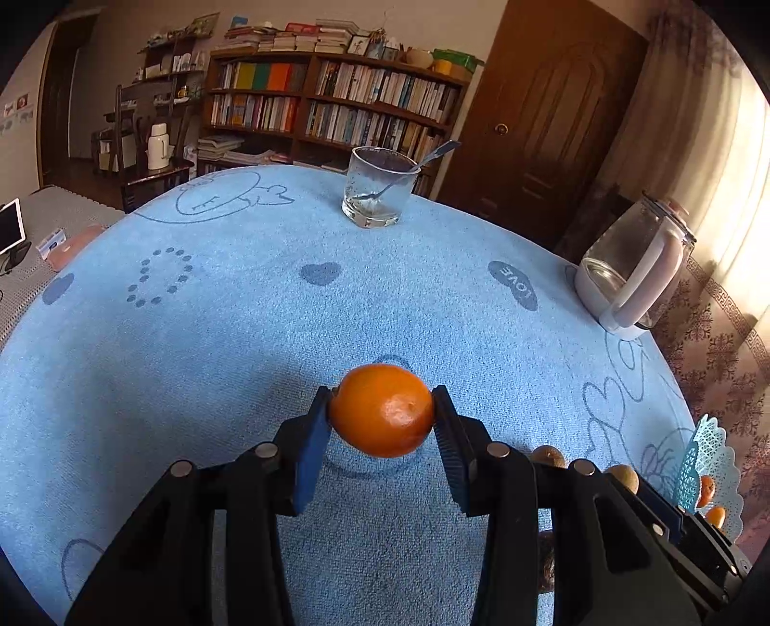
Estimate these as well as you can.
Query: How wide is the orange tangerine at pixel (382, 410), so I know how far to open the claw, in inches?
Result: About 1.5 in
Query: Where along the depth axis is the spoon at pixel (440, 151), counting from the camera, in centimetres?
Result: About 23.6 cm
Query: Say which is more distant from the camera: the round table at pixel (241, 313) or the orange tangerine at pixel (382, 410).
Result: The round table
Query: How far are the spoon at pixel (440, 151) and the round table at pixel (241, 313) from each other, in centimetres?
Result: About 21.6 cm
